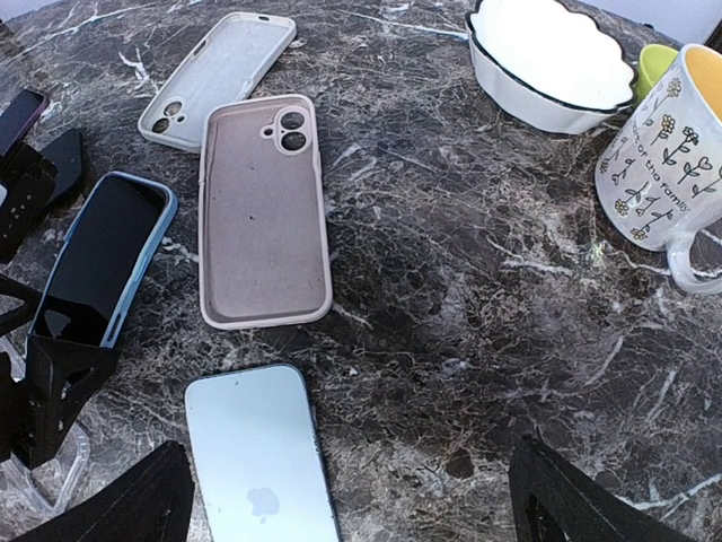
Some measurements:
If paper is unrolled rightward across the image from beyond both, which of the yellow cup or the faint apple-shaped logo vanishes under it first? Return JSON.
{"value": "the faint apple-shaped logo"}
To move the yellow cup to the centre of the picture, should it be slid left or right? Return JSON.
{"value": "left"}
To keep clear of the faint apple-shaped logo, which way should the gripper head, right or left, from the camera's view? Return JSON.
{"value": "right"}
